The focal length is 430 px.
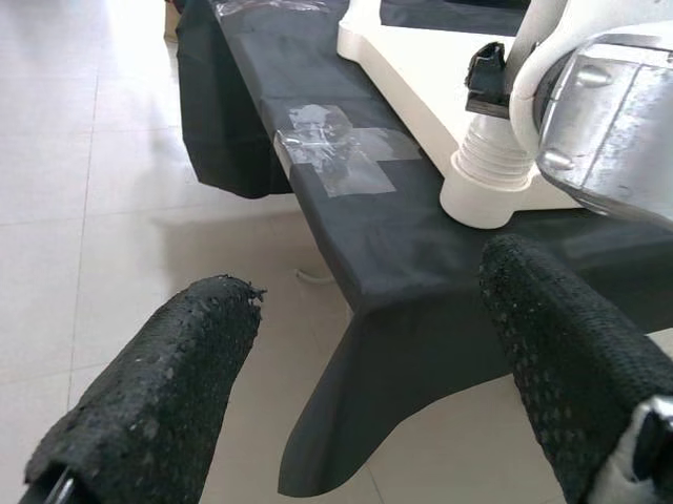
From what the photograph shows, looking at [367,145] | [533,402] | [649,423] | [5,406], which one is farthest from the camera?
[5,406]

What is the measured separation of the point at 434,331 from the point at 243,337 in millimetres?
191

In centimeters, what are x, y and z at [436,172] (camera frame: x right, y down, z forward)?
(8.0, -6.9, 36.0)

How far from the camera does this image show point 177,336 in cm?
7.0

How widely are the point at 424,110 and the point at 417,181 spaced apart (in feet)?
0.257

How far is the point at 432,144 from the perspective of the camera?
0.366m

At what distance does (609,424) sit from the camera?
0.061 meters

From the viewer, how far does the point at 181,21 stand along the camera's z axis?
83.1 centimetres

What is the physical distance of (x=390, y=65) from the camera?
0.446 m

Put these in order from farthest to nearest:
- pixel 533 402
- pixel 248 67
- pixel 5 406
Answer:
pixel 5 406 → pixel 248 67 → pixel 533 402

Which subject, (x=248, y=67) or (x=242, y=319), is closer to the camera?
(x=242, y=319)

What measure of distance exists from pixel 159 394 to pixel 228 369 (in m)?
0.026

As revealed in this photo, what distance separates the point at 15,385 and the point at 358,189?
878 mm

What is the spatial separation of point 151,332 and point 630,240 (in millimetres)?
349

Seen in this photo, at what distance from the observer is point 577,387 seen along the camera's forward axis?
6.6 centimetres

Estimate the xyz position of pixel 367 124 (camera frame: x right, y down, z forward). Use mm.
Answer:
(25, -125, 410)

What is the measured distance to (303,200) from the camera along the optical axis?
0.332 m

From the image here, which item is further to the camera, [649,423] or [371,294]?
[371,294]

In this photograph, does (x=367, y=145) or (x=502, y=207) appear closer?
(x=502, y=207)

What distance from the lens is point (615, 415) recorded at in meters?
0.060

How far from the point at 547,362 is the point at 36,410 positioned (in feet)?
3.257

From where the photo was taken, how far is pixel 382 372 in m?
0.265

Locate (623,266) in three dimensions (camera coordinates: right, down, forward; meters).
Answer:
(0.205, 0.008, 0.311)
